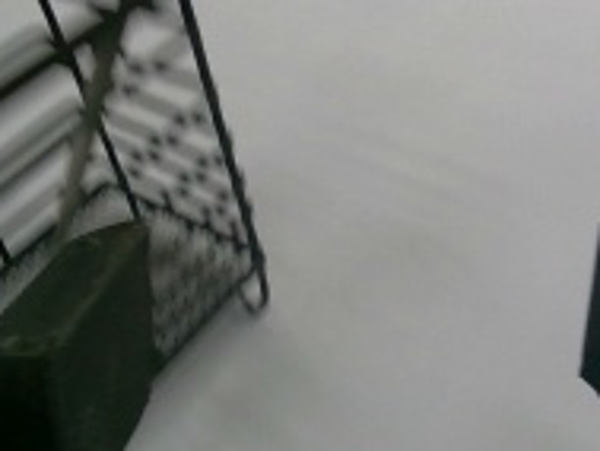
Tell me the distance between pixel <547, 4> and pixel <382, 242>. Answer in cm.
18.8 cm
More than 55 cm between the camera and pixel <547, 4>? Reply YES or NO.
NO
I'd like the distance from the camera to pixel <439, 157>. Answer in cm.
29.1 cm
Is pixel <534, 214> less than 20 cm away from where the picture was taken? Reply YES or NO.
NO
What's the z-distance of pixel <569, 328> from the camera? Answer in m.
0.224 m
